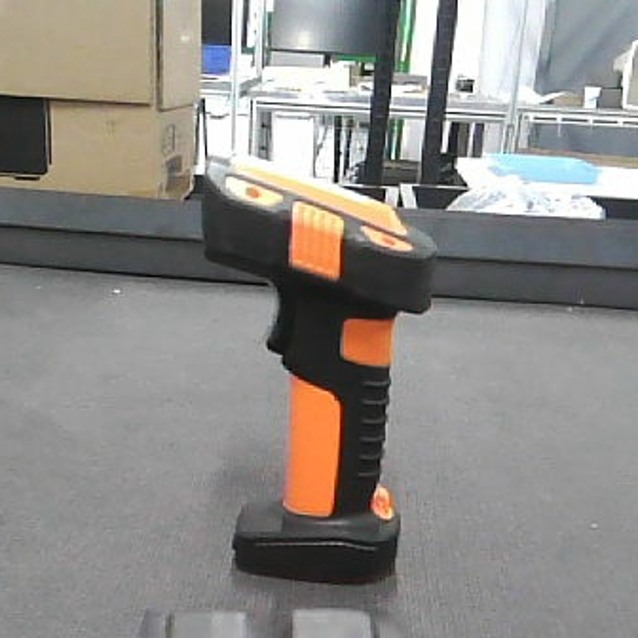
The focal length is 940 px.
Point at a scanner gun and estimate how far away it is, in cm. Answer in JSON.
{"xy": [323, 363], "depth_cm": 40.8}
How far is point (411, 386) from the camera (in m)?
0.689
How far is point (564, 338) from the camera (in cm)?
81.4
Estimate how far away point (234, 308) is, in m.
0.850
